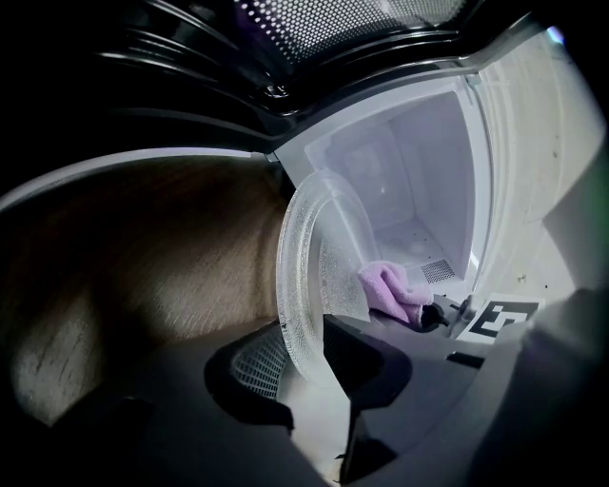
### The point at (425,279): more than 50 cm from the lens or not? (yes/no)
No.

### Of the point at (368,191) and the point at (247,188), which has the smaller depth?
The point at (247,188).

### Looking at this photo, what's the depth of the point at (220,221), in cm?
8.8 cm.

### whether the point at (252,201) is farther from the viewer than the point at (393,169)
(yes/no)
No.

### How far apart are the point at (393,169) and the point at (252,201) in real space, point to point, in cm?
38.7 cm.

